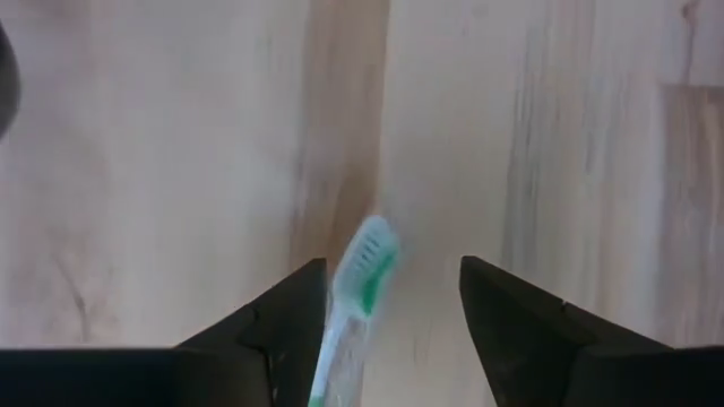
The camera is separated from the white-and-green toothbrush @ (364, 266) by 12.5 centimetres.
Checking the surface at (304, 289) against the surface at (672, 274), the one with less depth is the surface at (304, 289).
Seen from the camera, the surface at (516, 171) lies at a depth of 12.1 centimetres.
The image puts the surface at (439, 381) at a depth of 12.8 centimetres.
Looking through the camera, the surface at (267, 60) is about 12.0 centimetres away.
